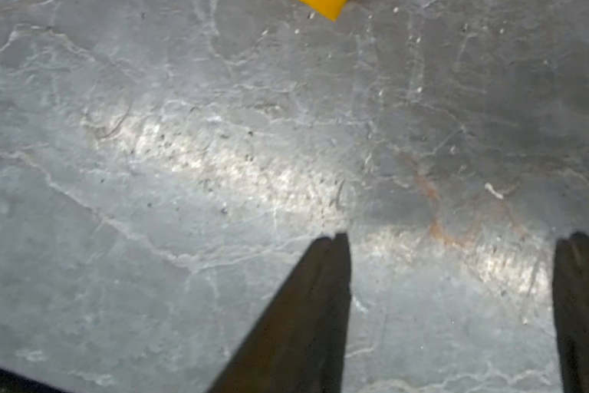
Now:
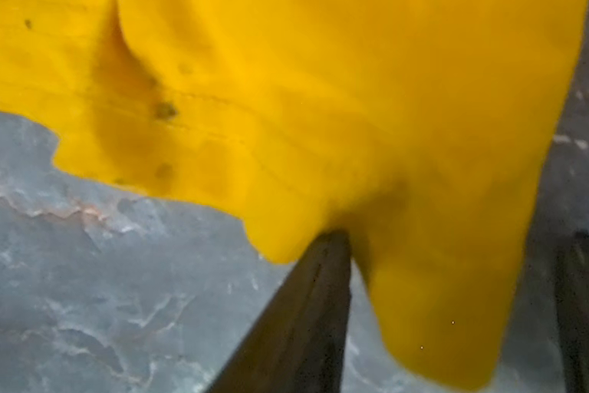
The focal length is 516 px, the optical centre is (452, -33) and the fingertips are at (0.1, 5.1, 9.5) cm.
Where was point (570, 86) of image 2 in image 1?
out of view
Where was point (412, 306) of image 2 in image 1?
out of view
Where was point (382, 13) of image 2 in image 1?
out of view
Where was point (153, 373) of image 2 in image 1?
[11, 40]
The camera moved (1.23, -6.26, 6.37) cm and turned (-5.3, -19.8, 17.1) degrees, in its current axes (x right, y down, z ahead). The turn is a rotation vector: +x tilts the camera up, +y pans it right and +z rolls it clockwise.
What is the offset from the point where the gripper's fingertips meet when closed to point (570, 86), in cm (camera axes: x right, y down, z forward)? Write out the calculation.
Same point in image 1: out of view, so can't triangulate
Estimated depth ≈ 9.4 cm
Right of the camera ≈ 2.2 cm
Down from the camera ≈ 2.0 cm
From the fingertips = (right, down, depth) − fingertips = (2.2, 2.0, 9.4) − (0.1, 5.1, 9.5) = (2.1, -3.1, -0.1) cm
Is that point where the fingertips would close? no
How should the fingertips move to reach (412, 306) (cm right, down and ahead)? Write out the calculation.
Same point in image 1: out of view, so can't triangulate
Estimated depth ≈ 9.3 cm
Right of the camera ≈ -0.7 cm
Down from the camera ≈ 5.7 cm
From the fingertips = (right, down, depth) − fingertips = (-0.7, 5.7, 9.3) − (0.1, 5.1, 9.5) = (-0.8, 0.6, -0.2) cm
Is that point where the fingertips would close? yes
